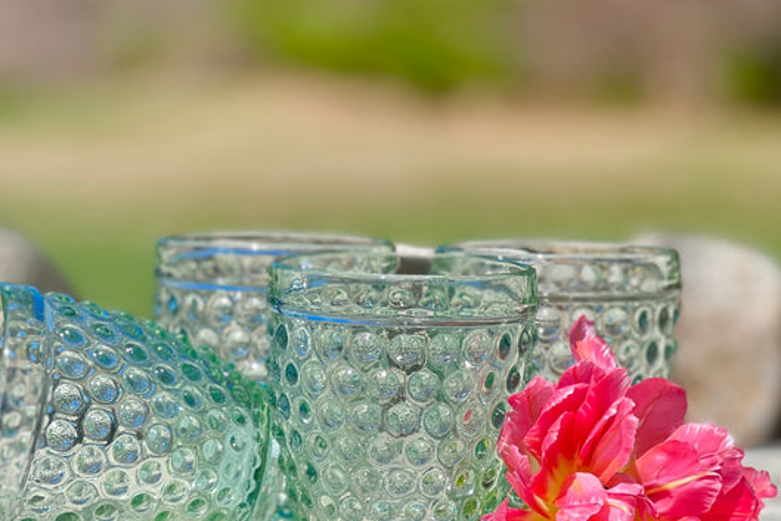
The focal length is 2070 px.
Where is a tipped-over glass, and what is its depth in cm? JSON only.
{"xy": [92, 443], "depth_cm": 64.2}
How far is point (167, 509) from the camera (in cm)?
65.5
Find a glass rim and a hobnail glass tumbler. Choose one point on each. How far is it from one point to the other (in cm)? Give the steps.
Glass rim: pixel (387, 279), depth ~ 62.2 cm
Hobnail glass tumbler: pixel (393, 412), depth ~ 62.6 cm
Difference in the image plane ~ 4.0 cm
Depth difference = 62.6 - 62.2 = 0.4 cm
Distance = sqrt(difference in the image plane**2 + depth difference**2) = sqrt(4.0**2 + 0.4**2) = 4.0 cm
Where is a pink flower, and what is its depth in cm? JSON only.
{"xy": [620, 504], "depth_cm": 60.7}
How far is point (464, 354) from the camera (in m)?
0.626
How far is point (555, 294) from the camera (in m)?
0.703
